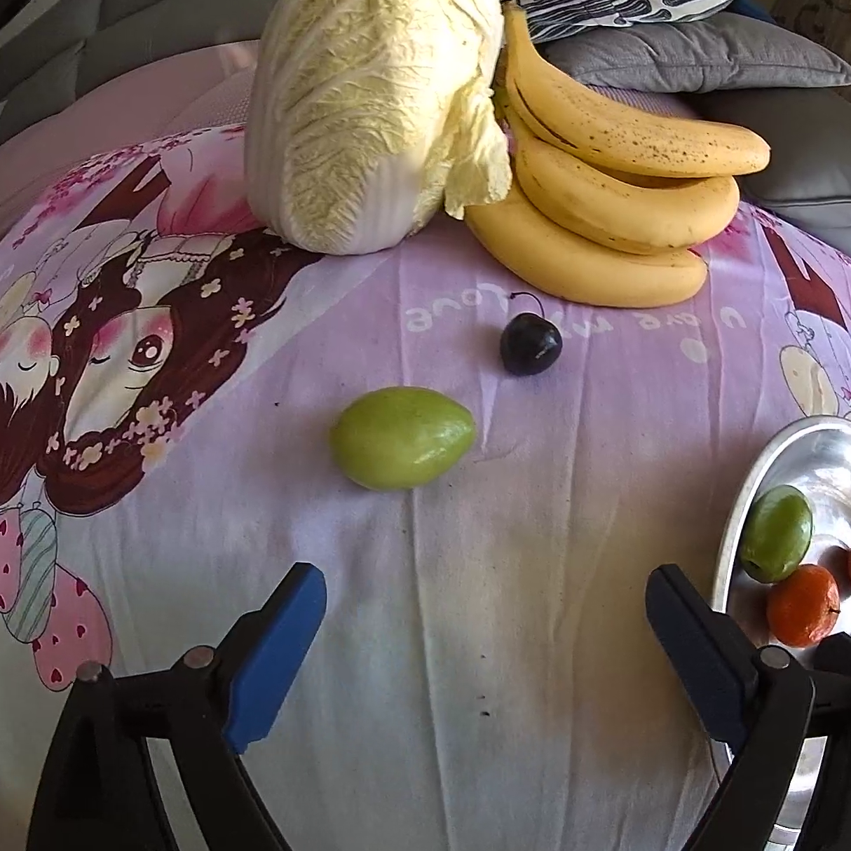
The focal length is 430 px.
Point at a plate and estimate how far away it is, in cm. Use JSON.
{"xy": [806, 460], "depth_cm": 19.1}
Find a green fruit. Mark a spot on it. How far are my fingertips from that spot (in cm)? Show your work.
Where the fingertips would meet: pixel (482, 563), depth ~ 13.1 cm
Green fruit: pixel (401, 435), depth ~ 14.7 cm
Ahead = object depth - fingertip depth = 14.7 - 13.1 = 1.6 cm
Right of the fingertips ~ -2.8 cm
Down from the fingertips ~ -4.0 cm
Distance = sqrt(ahead**2 + right**2 + down**2) = sqrt(1.6**2 + (-2.8)**2 + (-4.0)**2) = 5.1 cm
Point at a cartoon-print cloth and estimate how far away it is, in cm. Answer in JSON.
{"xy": [140, 376], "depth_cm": 17.0}
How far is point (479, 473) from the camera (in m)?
0.178
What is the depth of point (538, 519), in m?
0.174
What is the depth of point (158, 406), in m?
0.166
